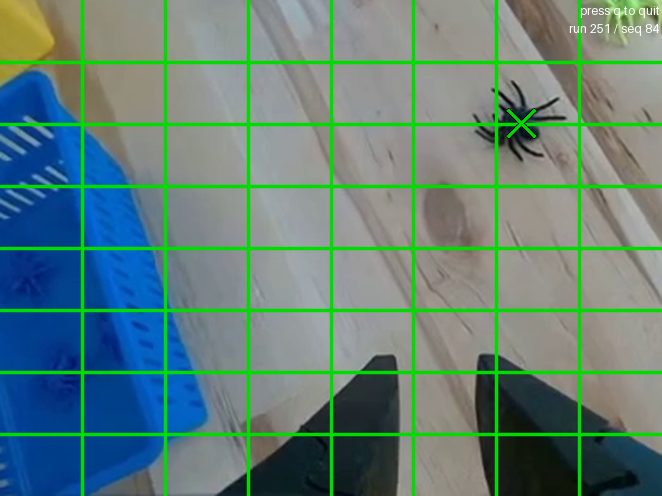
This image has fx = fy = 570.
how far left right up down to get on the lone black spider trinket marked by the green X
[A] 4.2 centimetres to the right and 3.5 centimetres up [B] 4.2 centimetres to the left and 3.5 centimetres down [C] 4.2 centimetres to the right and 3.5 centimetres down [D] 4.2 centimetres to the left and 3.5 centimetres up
[A]
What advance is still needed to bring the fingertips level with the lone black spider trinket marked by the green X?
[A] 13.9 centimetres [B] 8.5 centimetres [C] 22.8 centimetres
[A]
